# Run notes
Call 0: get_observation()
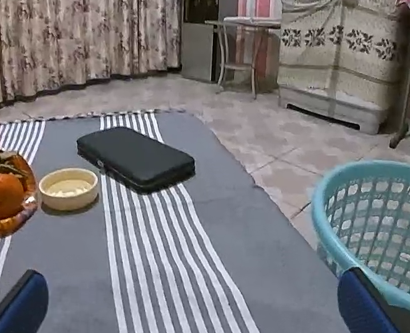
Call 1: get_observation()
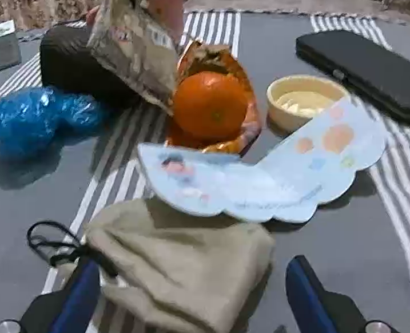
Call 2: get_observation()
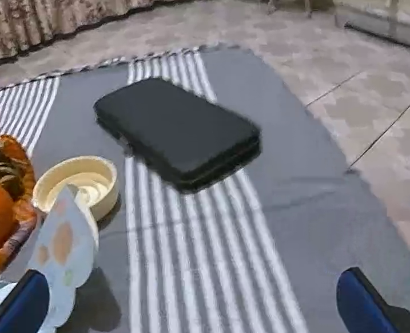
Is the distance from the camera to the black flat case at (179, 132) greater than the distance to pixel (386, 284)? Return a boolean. true
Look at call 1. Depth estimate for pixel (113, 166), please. 22.3 cm.
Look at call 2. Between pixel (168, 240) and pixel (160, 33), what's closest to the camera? The nearer one is pixel (168, 240).
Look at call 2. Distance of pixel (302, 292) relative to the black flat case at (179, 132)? Best guess: 15.3 cm.
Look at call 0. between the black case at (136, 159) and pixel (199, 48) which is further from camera Pixel (199, 48) is the farther one.
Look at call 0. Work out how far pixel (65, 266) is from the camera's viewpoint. I'd say 25.0 cm.
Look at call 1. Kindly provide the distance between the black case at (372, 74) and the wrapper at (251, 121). About 12.1 cm.
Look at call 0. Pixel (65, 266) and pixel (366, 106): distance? My estimate is 207.2 cm.
